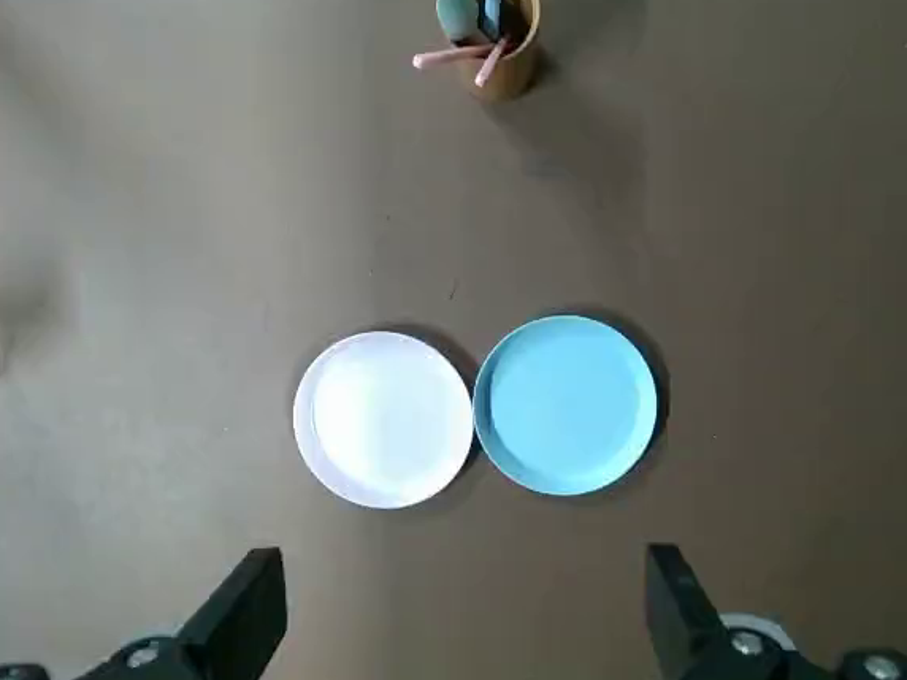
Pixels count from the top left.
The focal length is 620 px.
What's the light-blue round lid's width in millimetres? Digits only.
184
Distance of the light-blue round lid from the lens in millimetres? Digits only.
627
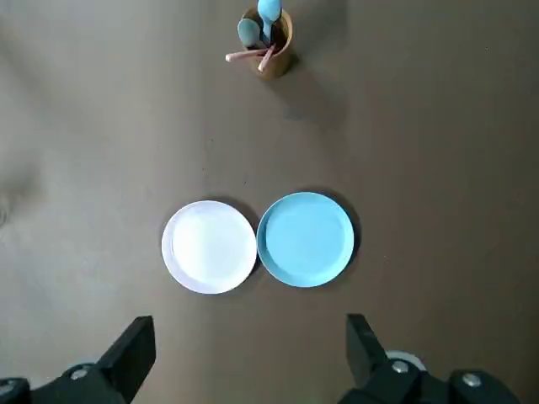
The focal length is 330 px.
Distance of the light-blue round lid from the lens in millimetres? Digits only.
629
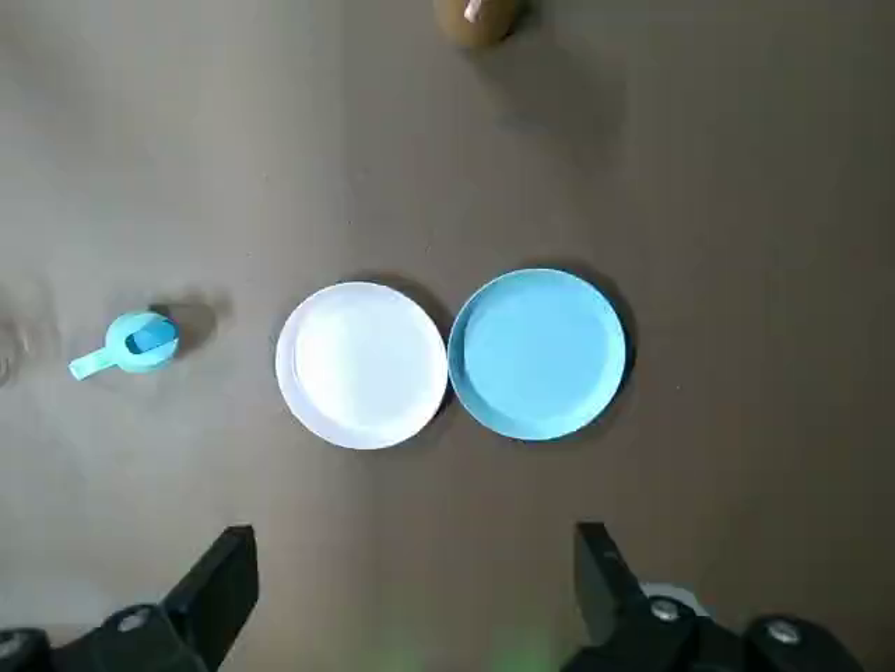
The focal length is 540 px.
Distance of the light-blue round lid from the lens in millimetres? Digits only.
574
